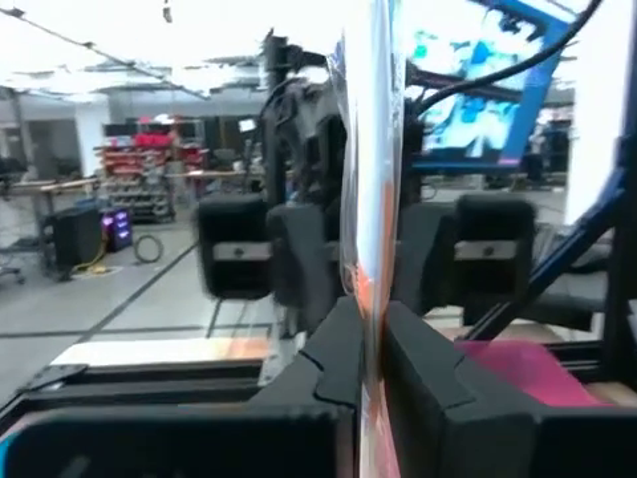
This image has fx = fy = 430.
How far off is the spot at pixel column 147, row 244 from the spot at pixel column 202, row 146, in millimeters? About 1286 millimeters, straight-line.
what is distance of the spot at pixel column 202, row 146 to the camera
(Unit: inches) It's 194.8 inches away.
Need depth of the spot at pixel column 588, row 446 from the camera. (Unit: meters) Somewhere near 0.035 meters.
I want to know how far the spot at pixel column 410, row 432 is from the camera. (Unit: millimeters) 74 millimeters, roughly.
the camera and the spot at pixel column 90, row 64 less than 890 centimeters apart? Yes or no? yes
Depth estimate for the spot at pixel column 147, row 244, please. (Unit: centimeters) It's about 447.5 centimeters away.
